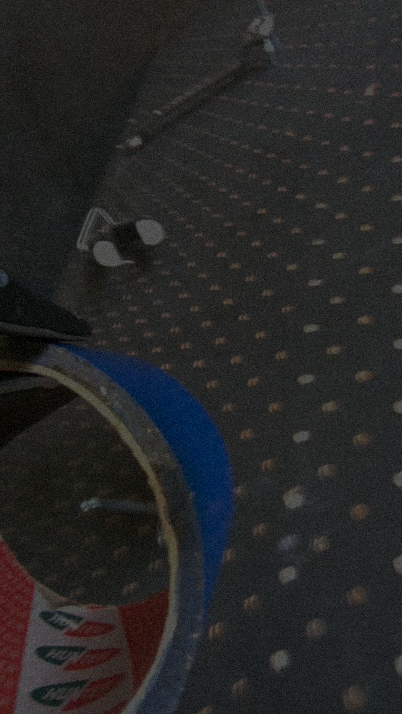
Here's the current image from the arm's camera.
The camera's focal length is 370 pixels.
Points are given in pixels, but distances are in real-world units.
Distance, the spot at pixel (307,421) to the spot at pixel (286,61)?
31.1 centimeters.

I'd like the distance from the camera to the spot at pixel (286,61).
30.5 centimeters.

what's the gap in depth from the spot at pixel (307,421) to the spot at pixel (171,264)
11.0 centimeters.

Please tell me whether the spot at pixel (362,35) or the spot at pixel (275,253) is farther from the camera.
The spot at pixel (362,35).

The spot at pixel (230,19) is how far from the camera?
41.2 centimeters.

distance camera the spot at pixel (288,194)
23.4 centimeters.

